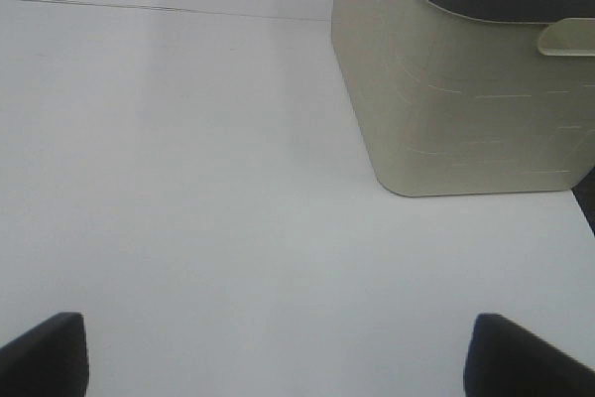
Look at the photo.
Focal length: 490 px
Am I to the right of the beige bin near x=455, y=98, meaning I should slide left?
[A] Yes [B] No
[B] No
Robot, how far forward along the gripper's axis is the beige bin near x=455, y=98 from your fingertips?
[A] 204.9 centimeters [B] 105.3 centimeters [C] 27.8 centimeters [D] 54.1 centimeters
[C] 27.8 centimeters
